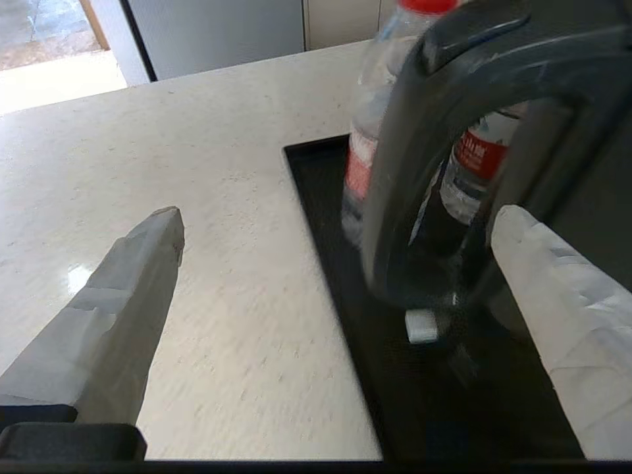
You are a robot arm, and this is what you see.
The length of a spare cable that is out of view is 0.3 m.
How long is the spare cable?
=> The spare cable is 0.3 m long.
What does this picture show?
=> Two pale-covered gripper fingers reach over a light speckled countertop towards a black tray holding plastic bottles with red labels and a dark object with a large handle.
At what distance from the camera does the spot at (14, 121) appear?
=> 484 millimetres
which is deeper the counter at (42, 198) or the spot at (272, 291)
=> the counter at (42, 198)
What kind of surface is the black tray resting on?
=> It is resting on a light, speckled countertop.
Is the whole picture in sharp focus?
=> No, parts of it are blurry, including the dark handle.
